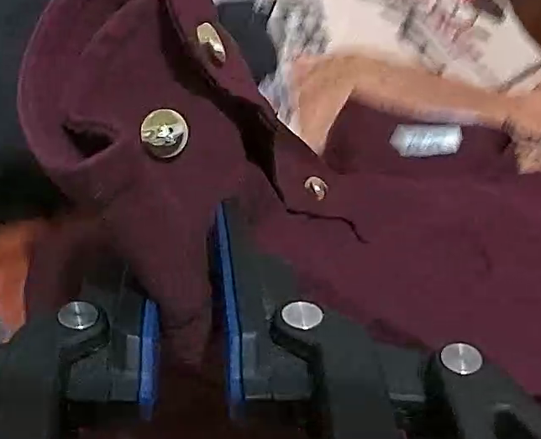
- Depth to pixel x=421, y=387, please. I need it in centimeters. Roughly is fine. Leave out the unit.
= 8
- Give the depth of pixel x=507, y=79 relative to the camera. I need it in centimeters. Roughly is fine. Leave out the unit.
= 57
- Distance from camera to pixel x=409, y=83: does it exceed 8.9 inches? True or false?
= True
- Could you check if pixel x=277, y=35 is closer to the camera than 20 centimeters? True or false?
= False
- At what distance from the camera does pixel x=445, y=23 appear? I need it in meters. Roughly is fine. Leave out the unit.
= 0.58
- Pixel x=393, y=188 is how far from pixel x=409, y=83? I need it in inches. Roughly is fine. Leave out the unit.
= 5
